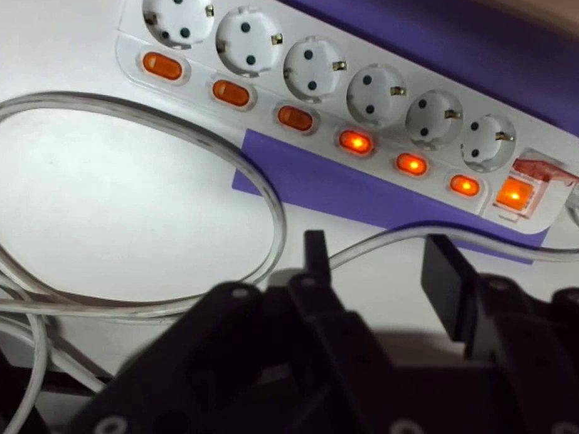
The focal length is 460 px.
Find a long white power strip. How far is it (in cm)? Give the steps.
Pixel: (274, 72)
Edges: (124, 7), (565, 199)
Span in the image = √((565 - 124)² + (199 - 7)²) = 481 px
Real span ≈ 31.1 cm
Distance = focal length · real span / span in the image = 460 · 31.1 / 481 = 29.7 cm
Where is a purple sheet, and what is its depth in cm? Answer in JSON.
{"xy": [536, 69], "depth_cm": 33.6}
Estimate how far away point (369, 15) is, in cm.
30.8
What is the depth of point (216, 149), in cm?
31.1
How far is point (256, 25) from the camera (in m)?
0.28
